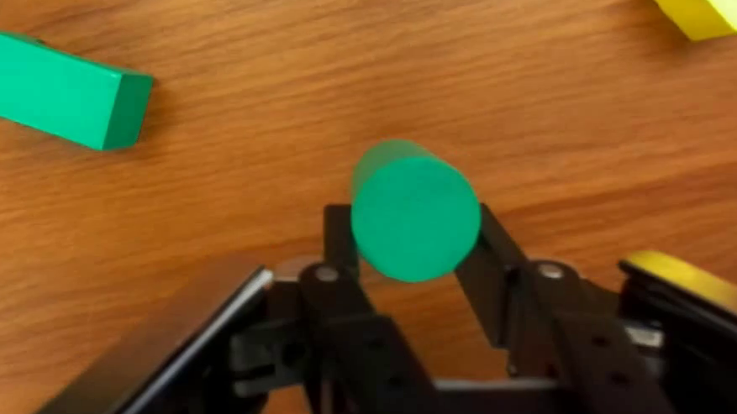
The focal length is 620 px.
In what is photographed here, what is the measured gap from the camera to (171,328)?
10.4cm

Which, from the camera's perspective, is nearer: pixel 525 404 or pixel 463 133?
pixel 525 404

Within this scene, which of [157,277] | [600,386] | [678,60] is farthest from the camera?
[157,277]

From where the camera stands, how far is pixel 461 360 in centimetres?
24.5

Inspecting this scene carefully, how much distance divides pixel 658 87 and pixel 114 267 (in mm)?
219

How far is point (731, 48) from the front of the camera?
0.22 metres

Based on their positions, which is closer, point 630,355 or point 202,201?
point 630,355

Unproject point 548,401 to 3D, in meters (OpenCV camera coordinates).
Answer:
(0.027, 0.029, 0.097)

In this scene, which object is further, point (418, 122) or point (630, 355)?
point (418, 122)

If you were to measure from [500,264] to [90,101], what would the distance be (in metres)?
0.15

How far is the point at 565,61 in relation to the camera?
0.740ft

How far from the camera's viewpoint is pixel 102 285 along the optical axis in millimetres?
252

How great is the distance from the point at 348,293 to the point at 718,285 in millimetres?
72

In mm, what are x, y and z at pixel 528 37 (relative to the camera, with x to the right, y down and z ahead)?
(57, -61, 225)

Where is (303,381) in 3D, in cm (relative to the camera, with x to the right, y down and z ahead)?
(-1.3, 3.5, 12.5)

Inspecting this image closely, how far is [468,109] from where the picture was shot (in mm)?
230

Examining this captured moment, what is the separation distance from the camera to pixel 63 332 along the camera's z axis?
0.846ft

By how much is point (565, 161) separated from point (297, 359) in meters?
0.15

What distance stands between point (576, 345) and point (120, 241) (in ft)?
0.66

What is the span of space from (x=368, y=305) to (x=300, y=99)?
0.14m

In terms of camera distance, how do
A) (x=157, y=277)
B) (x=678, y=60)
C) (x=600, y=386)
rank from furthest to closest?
(x=157, y=277), (x=678, y=60), (x=600, y=386)

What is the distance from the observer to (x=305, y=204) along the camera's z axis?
0.785 feet

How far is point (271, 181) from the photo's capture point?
23.9 cm
